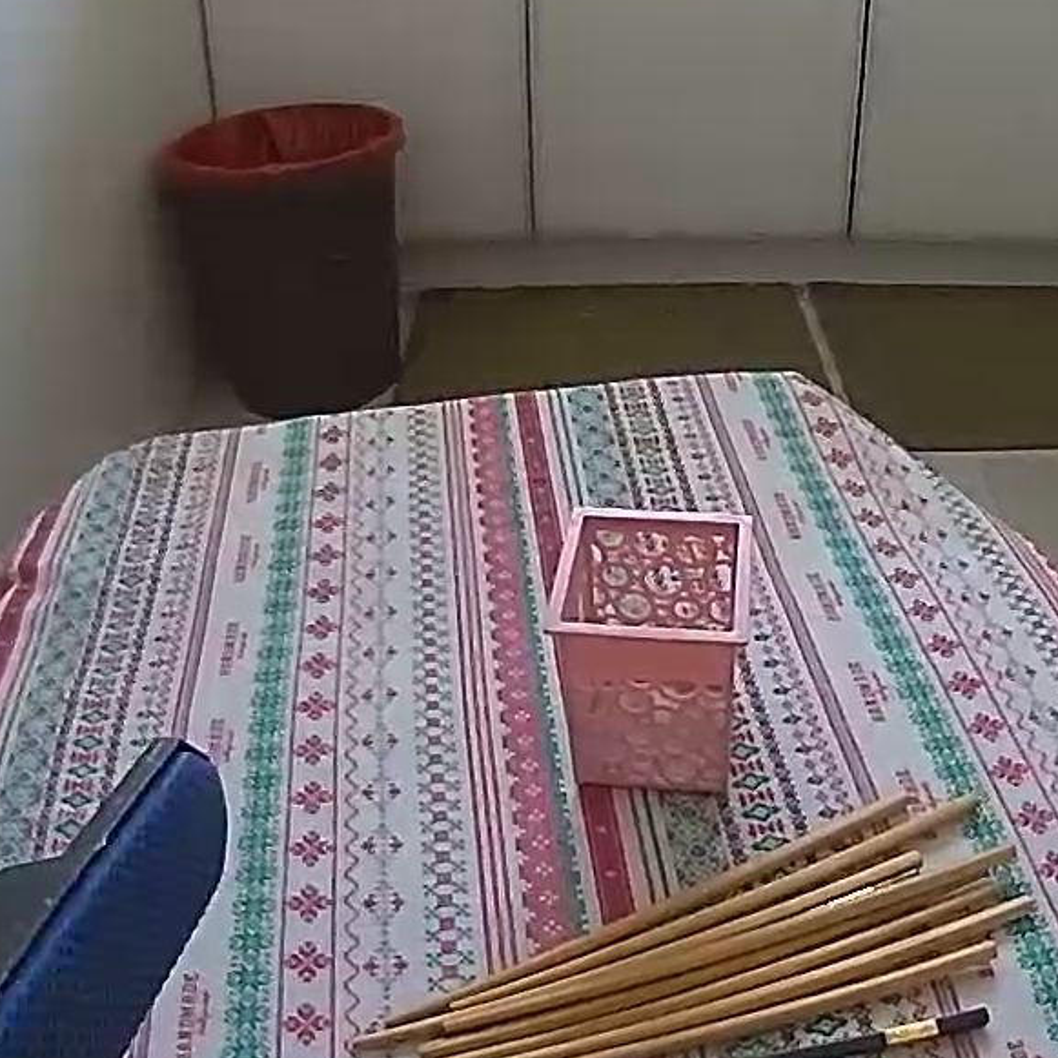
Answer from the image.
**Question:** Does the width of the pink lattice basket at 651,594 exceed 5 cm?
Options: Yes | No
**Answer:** Yes

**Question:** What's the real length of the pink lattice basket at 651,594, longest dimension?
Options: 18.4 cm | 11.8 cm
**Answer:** 11.8 cm

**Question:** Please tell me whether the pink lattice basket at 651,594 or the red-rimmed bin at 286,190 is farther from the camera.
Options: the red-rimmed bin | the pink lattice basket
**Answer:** the red-rimmed bin

